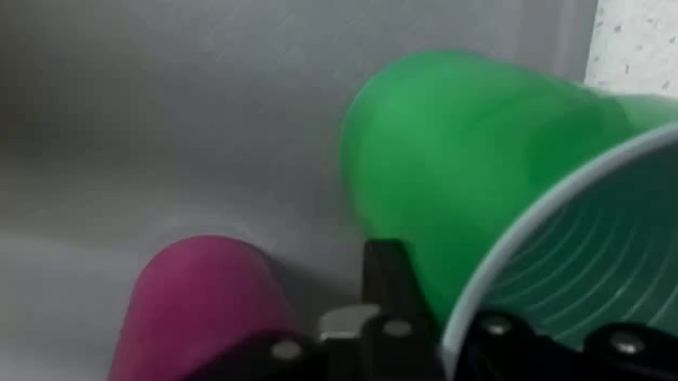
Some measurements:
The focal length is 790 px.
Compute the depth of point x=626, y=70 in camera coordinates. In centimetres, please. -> It's about 30.7 centimetres away.
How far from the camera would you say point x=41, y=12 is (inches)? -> About 10.0 inches.
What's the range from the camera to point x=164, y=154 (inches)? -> The depth is 11.0 inches.
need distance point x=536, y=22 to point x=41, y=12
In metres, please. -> Looks like 0.170 metres.
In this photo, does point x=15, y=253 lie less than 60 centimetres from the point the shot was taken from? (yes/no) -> yes
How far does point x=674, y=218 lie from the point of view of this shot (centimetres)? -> The depth is 19.3 centimetres.
